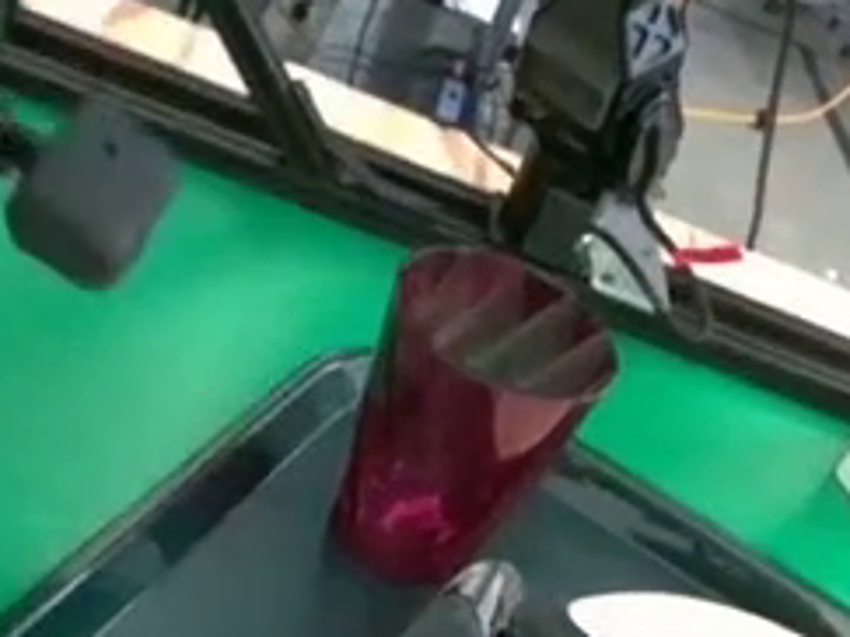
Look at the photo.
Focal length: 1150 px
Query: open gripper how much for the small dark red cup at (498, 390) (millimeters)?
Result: Maybe 73 millimeters.
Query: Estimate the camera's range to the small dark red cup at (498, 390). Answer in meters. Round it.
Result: The small dark red cup at (498, 390) sits about 0.38 meters away.
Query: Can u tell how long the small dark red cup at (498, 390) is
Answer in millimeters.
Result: It's 131 millimeters long.
